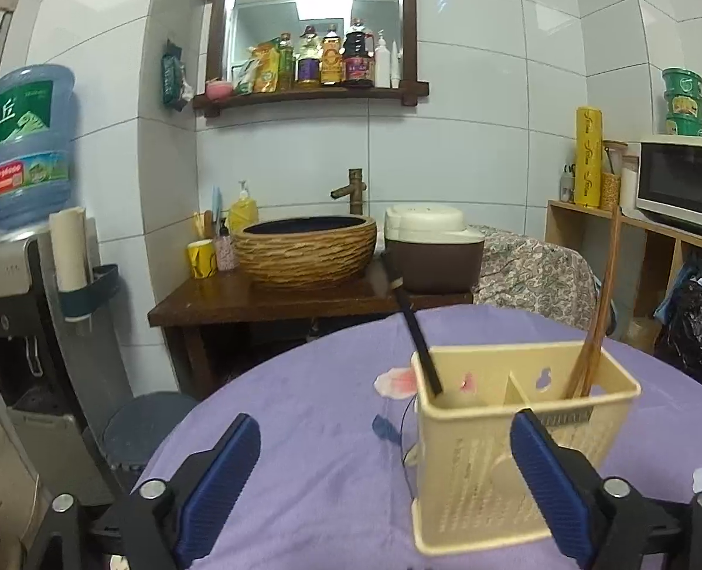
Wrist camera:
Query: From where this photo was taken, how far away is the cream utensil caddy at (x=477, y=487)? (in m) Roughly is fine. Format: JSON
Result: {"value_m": 0.19}
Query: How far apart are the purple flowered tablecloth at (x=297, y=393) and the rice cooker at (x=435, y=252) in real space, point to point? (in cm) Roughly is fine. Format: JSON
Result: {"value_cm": 45}
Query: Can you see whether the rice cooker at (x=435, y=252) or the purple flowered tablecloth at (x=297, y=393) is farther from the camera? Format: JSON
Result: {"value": "rice cooker"}
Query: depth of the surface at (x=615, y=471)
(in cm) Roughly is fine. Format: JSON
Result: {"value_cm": 26}
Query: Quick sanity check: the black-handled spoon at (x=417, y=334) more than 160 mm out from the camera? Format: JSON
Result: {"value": true}
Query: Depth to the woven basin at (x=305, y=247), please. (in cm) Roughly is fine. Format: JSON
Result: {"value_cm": 80}
